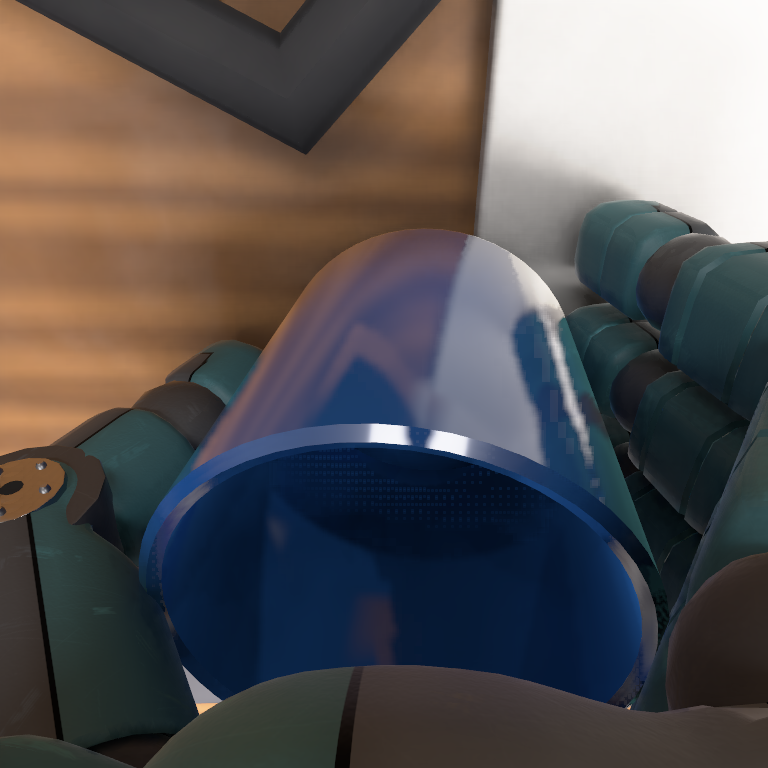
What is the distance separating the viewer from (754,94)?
0.14m

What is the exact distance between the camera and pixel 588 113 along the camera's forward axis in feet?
0.47

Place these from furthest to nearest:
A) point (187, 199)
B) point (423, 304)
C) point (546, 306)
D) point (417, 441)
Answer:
point (187, 199) > point (546, 306) > point (423, 304) > point (417, 441)

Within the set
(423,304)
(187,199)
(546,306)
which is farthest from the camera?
(187,199)

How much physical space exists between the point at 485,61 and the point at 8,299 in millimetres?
150

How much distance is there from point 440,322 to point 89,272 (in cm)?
11.8

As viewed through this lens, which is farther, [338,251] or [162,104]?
[338,251]

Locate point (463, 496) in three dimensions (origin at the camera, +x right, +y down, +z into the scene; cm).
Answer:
(2.5, 3.5, 18.2)

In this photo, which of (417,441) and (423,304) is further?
(423,304)

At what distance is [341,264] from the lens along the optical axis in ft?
0.48

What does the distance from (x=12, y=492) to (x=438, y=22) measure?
0.14 metres

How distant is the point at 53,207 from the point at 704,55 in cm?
17.0

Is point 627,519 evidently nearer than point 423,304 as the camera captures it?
Yes

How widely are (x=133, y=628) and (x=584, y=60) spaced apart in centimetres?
15.0

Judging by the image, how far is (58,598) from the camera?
0.09 m

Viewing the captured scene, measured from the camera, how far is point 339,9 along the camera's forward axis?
110 millimetres

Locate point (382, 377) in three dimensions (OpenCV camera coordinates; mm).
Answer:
(0, -1, 88)

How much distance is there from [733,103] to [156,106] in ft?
0.47

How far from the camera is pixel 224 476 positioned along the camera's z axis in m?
0.09

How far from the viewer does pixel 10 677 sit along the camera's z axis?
7.8cm

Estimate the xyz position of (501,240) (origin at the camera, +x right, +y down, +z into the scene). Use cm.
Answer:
(3.2, -3.9, 15.9)

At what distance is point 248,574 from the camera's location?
0.442 feet

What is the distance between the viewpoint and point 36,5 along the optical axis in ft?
0.36
